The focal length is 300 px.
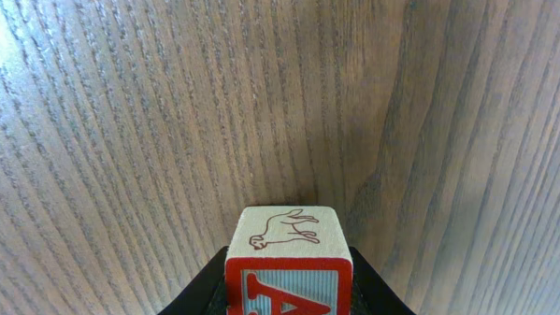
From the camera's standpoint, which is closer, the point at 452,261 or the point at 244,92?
the point at 244,92

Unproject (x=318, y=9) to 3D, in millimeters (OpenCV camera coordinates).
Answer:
(10, -38, 78)

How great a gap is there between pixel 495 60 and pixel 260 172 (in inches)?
3.35

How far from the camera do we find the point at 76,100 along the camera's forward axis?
0.074 m

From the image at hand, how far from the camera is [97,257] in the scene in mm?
94

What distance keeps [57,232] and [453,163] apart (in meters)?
0.133

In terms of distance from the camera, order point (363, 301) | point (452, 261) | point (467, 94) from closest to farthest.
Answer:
point (363, 301)
point (467, 94)
point (452, 261)

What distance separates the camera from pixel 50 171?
0.080 metres

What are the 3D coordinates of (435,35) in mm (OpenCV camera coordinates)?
(46, -36, 88)

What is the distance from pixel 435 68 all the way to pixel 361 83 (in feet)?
0.082

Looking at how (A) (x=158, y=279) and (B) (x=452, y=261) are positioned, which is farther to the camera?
(B) (x=452, y=261)

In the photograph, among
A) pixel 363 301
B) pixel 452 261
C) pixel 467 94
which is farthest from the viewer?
pixel 452 261

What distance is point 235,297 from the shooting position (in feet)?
0.239

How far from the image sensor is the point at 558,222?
0.482 ft

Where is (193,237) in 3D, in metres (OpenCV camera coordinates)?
(-0.028, 0.026, 0.099)

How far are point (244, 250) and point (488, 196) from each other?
110 millimetres

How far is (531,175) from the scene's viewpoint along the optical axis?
0.126m

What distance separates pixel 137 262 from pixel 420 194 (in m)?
0.103

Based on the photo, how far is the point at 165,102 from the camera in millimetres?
80

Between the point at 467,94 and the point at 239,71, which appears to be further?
the point at 467,94

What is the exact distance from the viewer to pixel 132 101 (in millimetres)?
77

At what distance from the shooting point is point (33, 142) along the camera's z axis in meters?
0.076

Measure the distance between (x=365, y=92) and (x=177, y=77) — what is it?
0.054 metres
